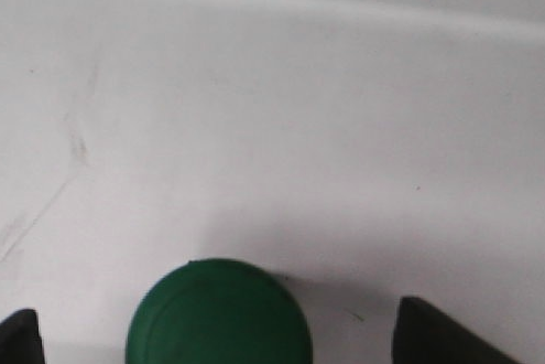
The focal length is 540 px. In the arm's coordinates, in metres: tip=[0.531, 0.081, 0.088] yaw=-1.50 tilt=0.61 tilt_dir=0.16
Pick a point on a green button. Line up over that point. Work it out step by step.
Green button: at (219, 348)
Where the gripper would land: (225, 344)
Gap right in the image ≈ 0.000 m
Gap up in the image ≈ 0.000 m
Image right, in the arm's axes = (cos(yaw), sin(yaw)) = (cos(-1.50), sin(-1.50)) = (0.071, -0.997)
Image up, in the arm's axes = (-sin(yaw), cos(yaw)) = (0.997, 0.071)
Move = gap right × image right + gap up × image up = 0.000 × (0.071, -0.997) + 0.000 × (0.997, 0.071) = (0.000, 0.000) m
New position = tip + move = (0.531, 0.081) + (0.000, 0.000) = (0.531, 0.081) m
Distance to move = √(0.000² + 0.000²) = 0.000 m
Lined up to begin with (within 0.02 m)? 0.000 < 0.02, so yes
